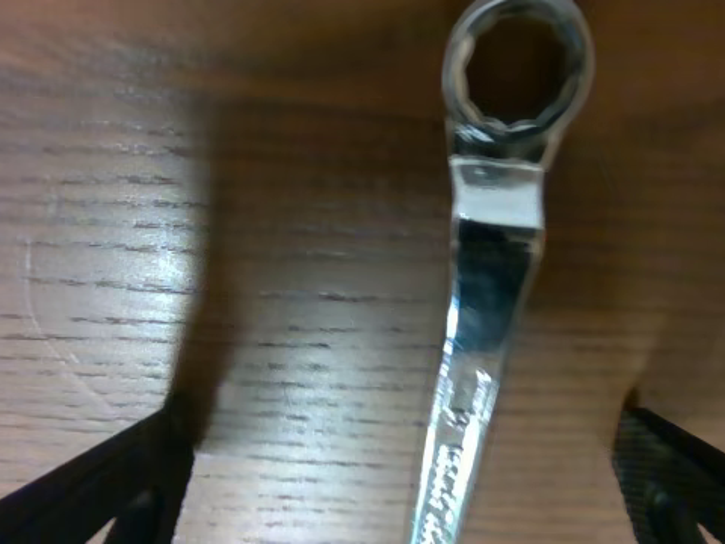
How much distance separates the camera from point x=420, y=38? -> 6.6 centimeters
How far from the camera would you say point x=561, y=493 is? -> 10.0 centimeters
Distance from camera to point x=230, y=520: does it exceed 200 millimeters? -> no
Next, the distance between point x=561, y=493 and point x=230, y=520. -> 7.2 centimeters
